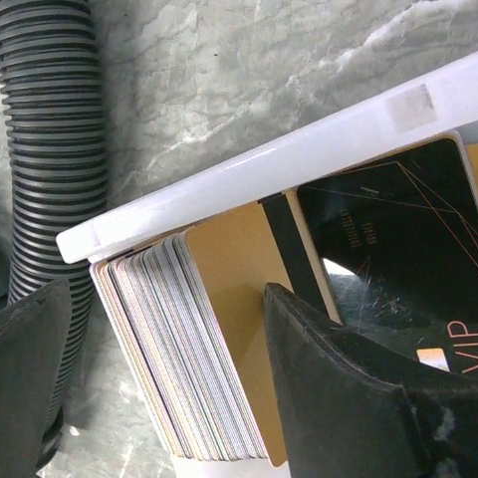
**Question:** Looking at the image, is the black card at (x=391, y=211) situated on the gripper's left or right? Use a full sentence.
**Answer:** Horizontally, the black card at (x=391, y=211) is offset from the gripper to the right.

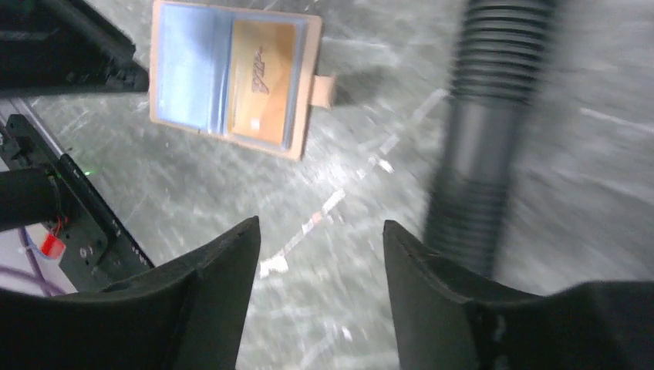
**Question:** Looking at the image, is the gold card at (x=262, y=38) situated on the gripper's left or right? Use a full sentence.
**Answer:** Horizontally, the gold card at (x=262, y=38) is offset from the gripper to the left.

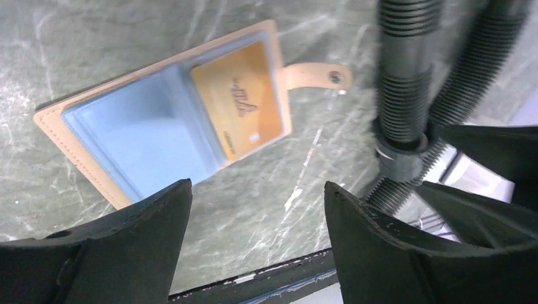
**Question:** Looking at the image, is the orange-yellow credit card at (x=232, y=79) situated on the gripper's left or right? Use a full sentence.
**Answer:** Horizontally, the orange-yellow credit card at (x=232, y=79) is offset from the gripper to the left.

